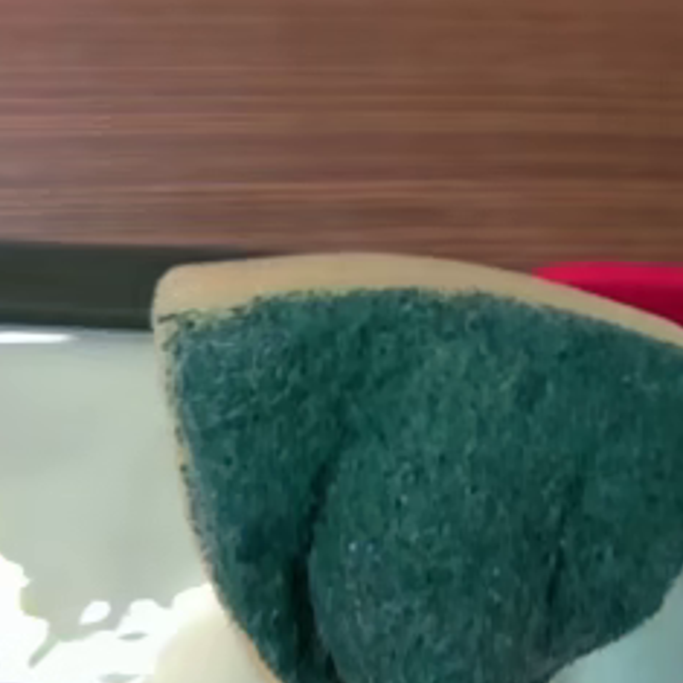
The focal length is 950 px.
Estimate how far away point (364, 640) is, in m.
0.082
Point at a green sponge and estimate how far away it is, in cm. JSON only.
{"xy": [469, 451], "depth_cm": 8.0}
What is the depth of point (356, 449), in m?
0.080
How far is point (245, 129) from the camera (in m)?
0.253
